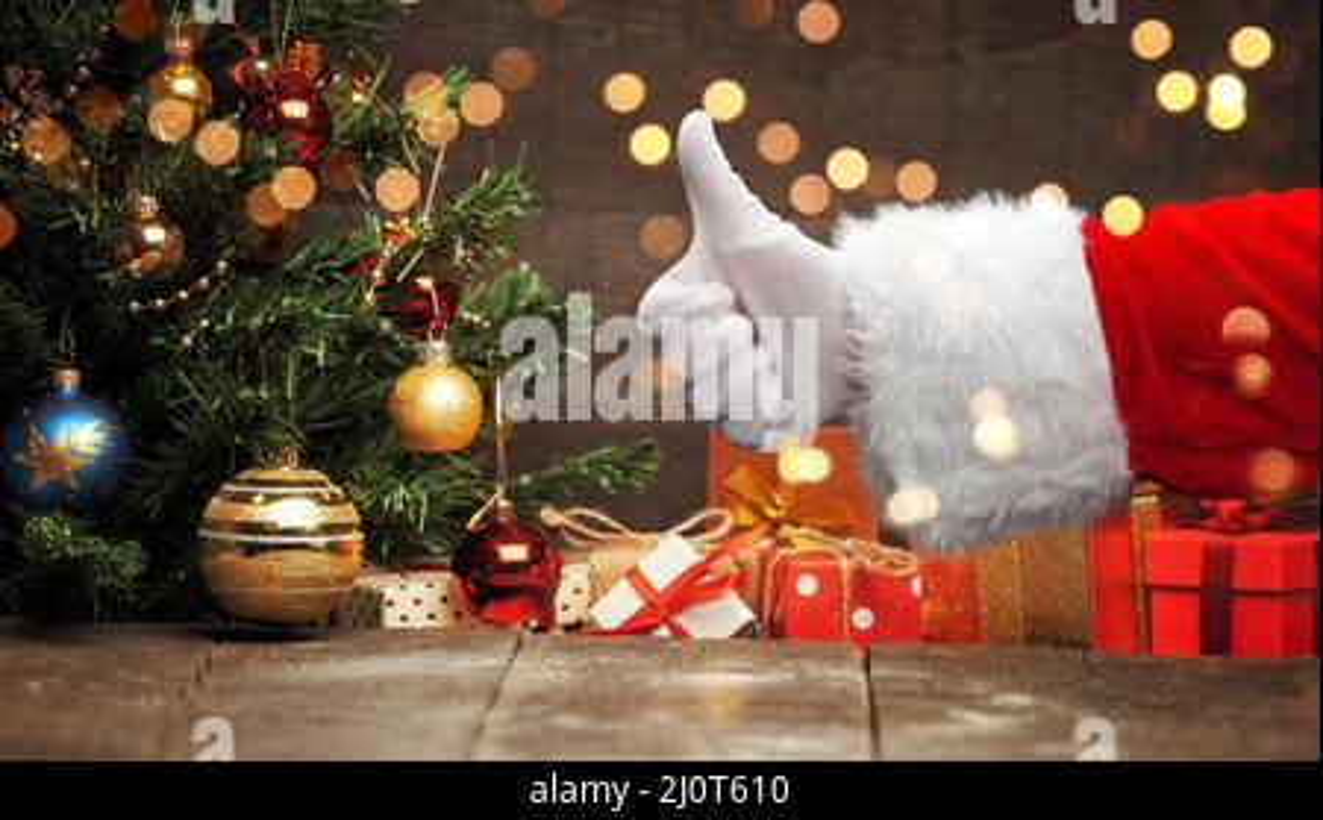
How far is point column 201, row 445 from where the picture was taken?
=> Point column 201, row 445 sits about 1.58 m away.
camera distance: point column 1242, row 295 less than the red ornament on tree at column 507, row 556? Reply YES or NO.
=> YES
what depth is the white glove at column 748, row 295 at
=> Roughly 1.28 m.
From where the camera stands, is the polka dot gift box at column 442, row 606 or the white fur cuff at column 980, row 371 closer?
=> The white fur cuff, I think.
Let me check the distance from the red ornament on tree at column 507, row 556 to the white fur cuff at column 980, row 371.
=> 0.39 m or so.
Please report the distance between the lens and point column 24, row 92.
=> Looks like 1.59 m.
